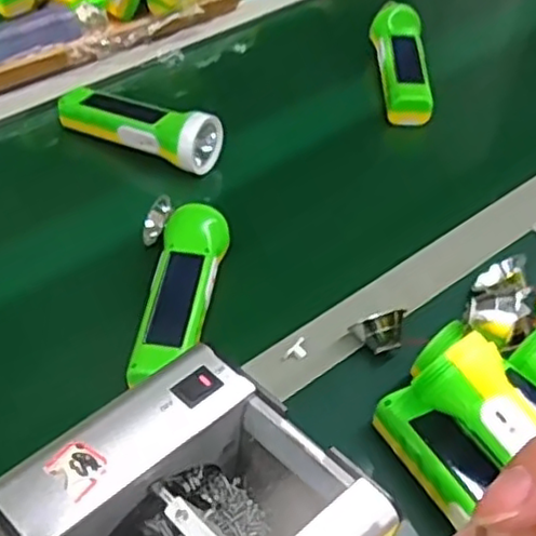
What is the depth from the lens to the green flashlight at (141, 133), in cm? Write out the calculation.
Edges: (63, 95), (221, 151)
Physical span across the line of sight: about 16.2 cm
Span in the image = sqrt((221 - 63)^2 + (151 - 95)^2) = 168 px
Focal length: about 710 px
Depth = focal length * physical span / span in the image = 710 * 16.2 / 168 = 68.5 cm
